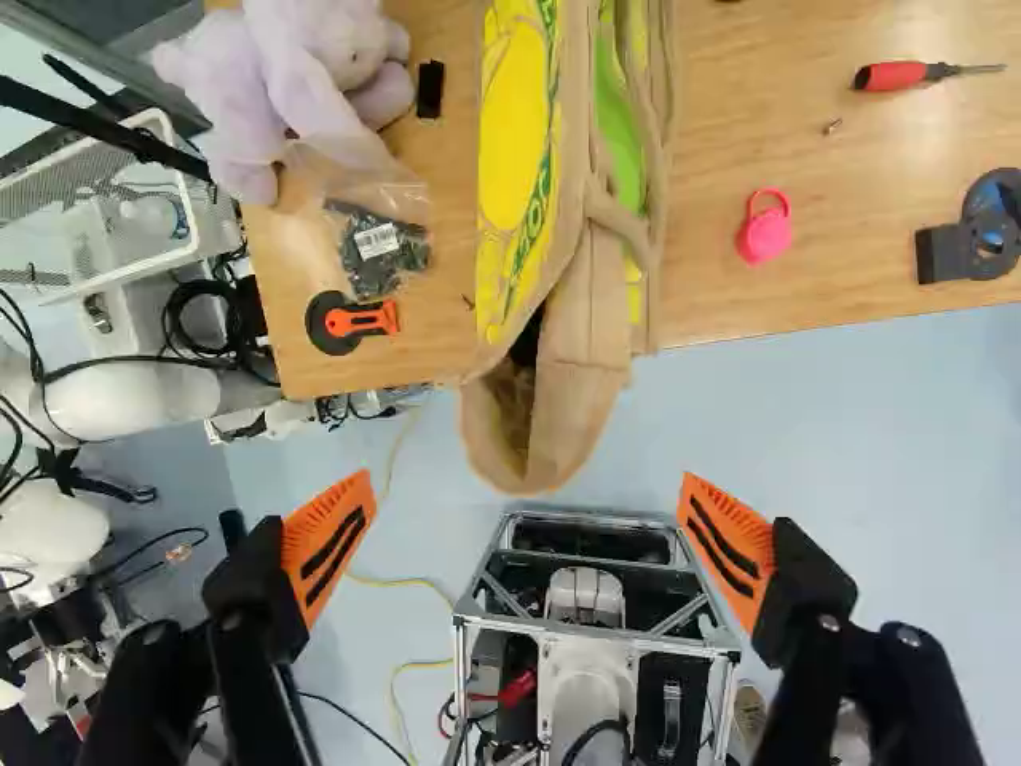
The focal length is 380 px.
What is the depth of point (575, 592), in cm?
81.9
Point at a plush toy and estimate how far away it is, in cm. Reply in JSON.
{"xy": [313, 67], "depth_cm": 37.1}
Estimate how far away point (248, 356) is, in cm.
80.6
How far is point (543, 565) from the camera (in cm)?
92.5
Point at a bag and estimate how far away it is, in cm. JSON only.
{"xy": [576, 118], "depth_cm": 21.0}
